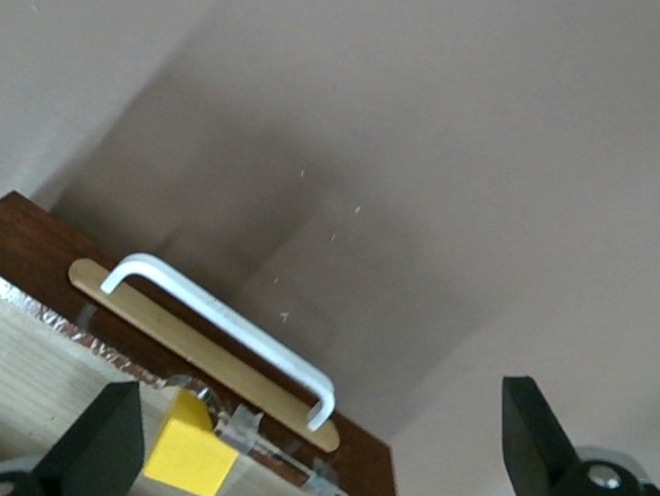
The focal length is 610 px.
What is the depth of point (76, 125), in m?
0.480
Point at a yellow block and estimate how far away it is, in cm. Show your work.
Position in the image: (188, 454)
Edges: (161, 432), (231, 465)
Span in the image = √((231 - 161)² + (465 - 432)²) = 77 px
Actual span ≈ 4.8 cm
Depth = focal length × actual span / span in the image = 610 × 4.8 / 77 = 38.0 cm
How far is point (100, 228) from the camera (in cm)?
51.0
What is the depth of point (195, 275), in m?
0.526
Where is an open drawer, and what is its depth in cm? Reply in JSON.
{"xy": [29, 379], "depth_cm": 41.2}
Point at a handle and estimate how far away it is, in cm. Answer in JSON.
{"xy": [217, 316], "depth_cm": 37.0}
